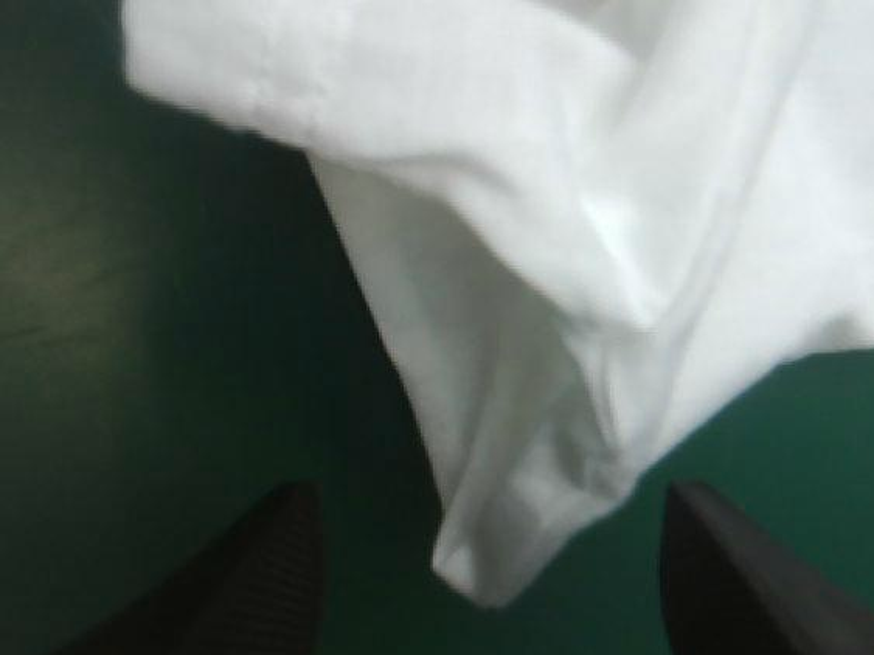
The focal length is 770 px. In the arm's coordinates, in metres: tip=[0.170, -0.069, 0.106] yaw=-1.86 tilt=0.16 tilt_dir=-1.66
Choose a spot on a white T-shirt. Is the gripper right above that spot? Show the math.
White T-shirt: at (609, 208)
Spot straight below the gripper: (500, 535)
Offset right in the picture ~ 0.010 m
Offset up in the picture ~ 0.054 m
Picture right, in the arm's axes = (cos(yaw), sin(yaw)) = (cos(-1.86), sin(-1.86)) = (-0.285, -0.958)
Picture up, in the arm's axes = (-sin(yaw), cos(yaw)) = (0.958, -0.285)
Move = offset right * picture right + offset up * picture up = 0.010 * (-0.285, -0.958) + 0.054 * (0.958, -0.285) = (0.049, -0.025) m
Target = tip + move = (0.170, -0.069) + (0.049, -0.025) = (0.219, -0.094) m
Length of the move = sqrt(0.049**2 + (-0.025)**2) = 0.055 m
Lined up (within 0.02 m)? 0.055 >= 0.02, so no
